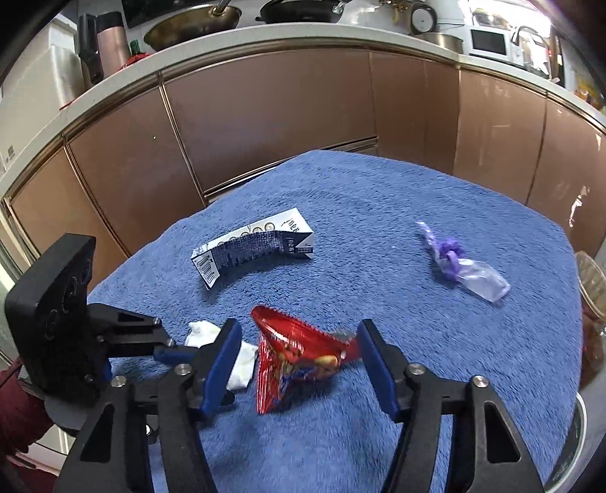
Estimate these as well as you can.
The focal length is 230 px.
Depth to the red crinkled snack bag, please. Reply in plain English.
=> The distance between the lens and the red crinkled snack bag is 119 mm.
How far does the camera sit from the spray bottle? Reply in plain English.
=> I can't find the spray bottle in this picture.
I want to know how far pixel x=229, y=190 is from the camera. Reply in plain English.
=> Looking through the camera, pixel x=229, y=190 is about 551 mm away.
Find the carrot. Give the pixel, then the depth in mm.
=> I can't spot any carrot.
